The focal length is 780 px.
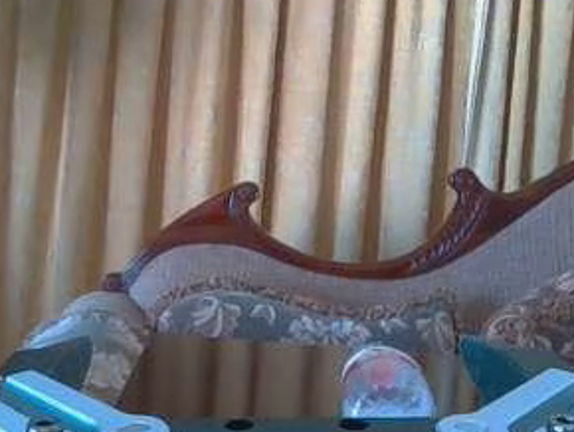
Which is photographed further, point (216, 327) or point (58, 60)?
point (58, 60)

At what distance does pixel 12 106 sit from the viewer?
244.3 centimetres

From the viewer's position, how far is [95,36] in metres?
2.443

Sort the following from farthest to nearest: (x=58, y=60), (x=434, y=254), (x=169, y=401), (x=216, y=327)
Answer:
(x=58, y=60) → (x=434, y=254) → (x=216, y=327) → (x=169, y=401)

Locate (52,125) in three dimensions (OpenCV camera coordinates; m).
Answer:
(-0.760, -0.292, 2.472)

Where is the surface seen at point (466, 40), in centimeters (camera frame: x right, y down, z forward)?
(57.1, -56.3, 250.5)

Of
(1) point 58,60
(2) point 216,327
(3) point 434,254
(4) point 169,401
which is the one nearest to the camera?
(4) point 169,401

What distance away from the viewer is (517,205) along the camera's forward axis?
205.1 cm

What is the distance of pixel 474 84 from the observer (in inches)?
99.21

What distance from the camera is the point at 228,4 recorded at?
2.460 metres

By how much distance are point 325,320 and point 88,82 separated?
1194 millimetres

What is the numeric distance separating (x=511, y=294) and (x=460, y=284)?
0.407 feet

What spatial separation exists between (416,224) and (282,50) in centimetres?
70.7

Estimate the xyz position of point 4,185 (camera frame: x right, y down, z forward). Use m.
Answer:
(-0.914, -0.100, 2.469)

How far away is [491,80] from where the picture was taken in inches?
99.32

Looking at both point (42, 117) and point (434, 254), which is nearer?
point (434, 254)

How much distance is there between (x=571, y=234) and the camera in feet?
6.524

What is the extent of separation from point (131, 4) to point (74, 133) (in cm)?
45.4

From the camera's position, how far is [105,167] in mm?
2515

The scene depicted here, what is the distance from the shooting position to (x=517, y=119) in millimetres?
2566

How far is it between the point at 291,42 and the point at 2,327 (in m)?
1.315

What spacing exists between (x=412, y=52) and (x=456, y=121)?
0.264 metres

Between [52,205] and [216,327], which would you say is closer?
[216,327]
